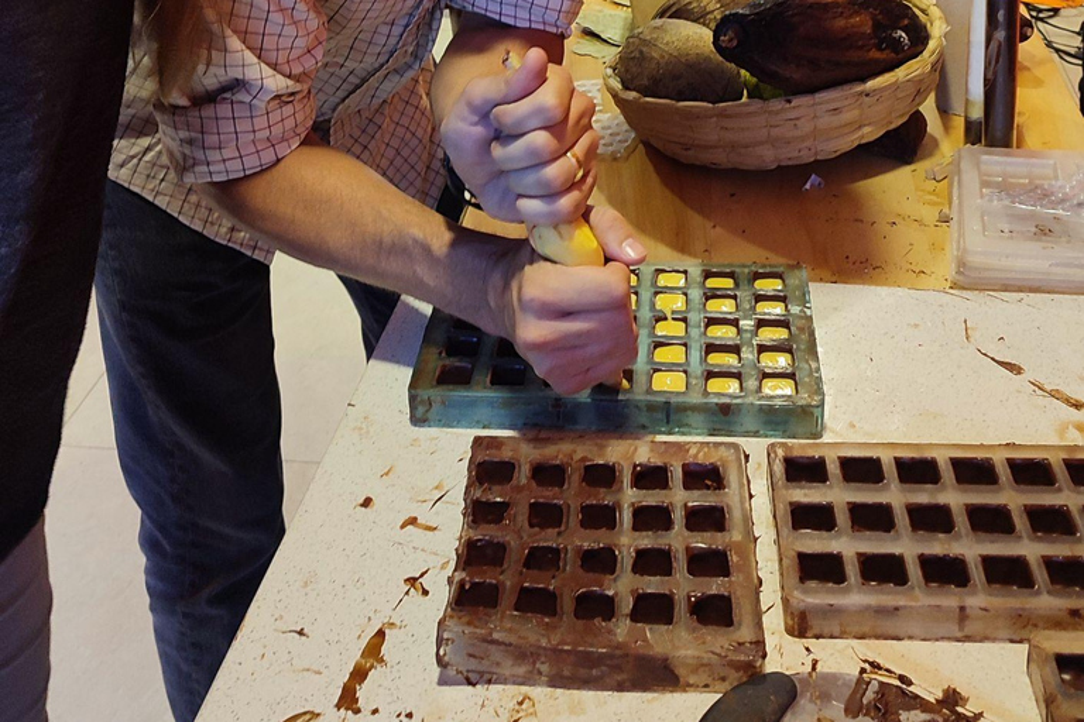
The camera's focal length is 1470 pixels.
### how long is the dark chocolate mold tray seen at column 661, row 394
272 mm

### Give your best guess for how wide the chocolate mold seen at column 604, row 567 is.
173 mm

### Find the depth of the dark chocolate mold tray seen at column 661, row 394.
958 mm

